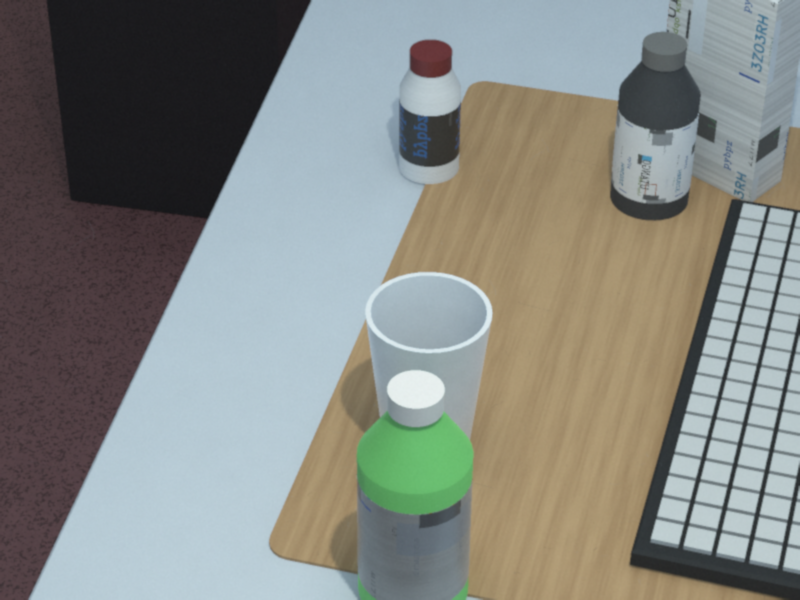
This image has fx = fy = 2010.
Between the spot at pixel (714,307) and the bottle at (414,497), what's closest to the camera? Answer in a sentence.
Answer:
Out of the spot at pixel (714,307) and the bottle at (414,497), closest to the camera is the bottle at (414,497).
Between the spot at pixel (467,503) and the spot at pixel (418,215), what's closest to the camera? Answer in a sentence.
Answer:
Out of the spot at pixel (467,503) and the spot at pixel (418,215), closest to the camera is the spot at pixel (467,503).
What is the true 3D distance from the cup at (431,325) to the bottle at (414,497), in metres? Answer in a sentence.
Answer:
Going straight from the cup at (431,325) to the bottle at (414,497) covers 0.18 m.
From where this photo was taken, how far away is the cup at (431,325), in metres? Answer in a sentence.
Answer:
The depth of the cup at (431,325) is 1.22 m.
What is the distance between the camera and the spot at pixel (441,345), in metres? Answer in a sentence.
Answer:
Seen from the camera, the spot at pixel (441,345) lies at a depth of 1.22 m.
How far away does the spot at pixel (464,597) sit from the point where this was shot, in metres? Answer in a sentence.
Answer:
The estimated depth of the spot at pixel (464,597) from the camera is 1.14 m.
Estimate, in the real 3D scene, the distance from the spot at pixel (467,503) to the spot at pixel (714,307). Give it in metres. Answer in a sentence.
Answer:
As the crow flies, the spot at pixel (467,503) to the spot at pixel (714,307) is 0.31 m.
